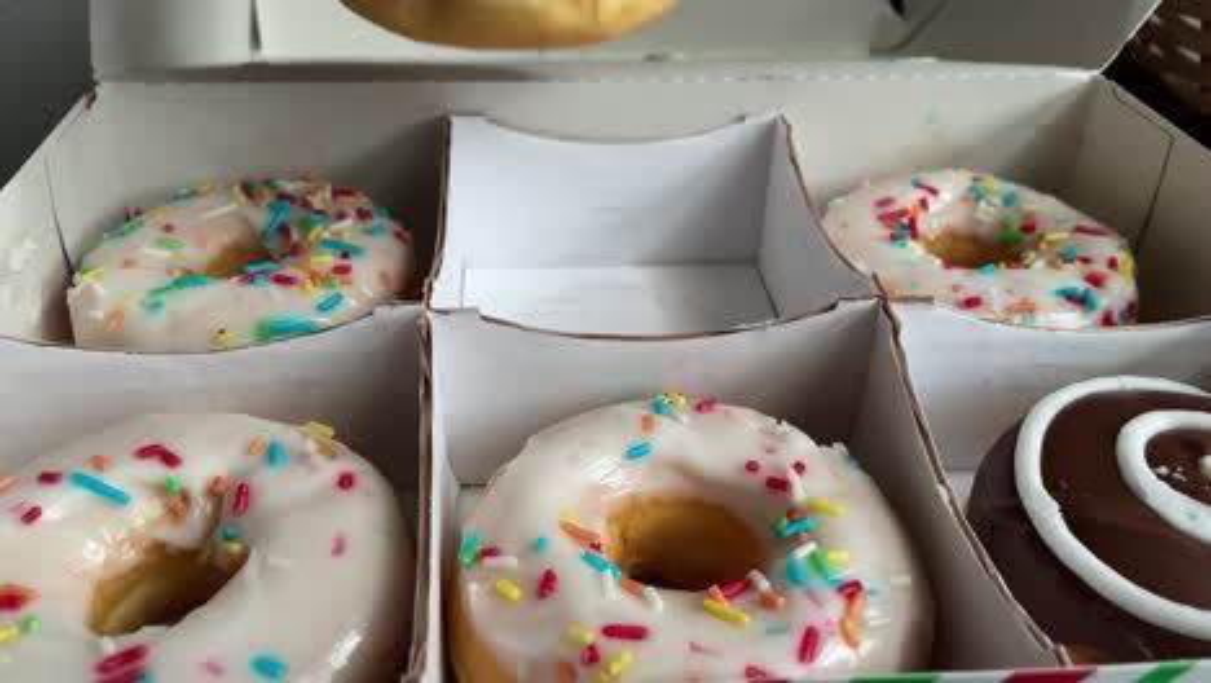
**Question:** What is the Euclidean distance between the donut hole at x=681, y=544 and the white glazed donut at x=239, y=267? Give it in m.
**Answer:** About 0.139 meters, straight-line.

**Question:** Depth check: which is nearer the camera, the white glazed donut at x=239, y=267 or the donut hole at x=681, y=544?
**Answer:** The donut hole.

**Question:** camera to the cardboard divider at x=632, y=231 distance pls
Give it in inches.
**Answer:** Depth: 16.8 inches.

